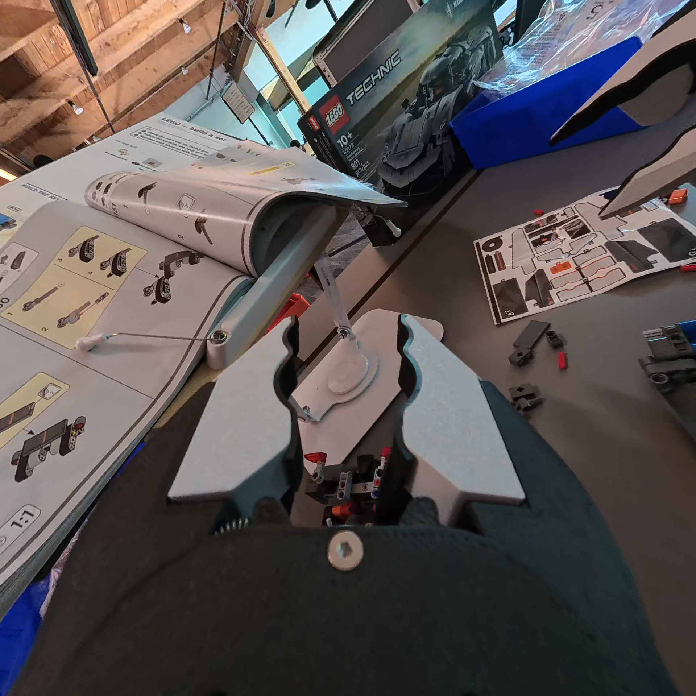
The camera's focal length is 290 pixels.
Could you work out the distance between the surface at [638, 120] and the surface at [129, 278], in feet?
1.3
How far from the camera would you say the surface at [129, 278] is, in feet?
0.7
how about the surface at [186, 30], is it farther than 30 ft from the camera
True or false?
false
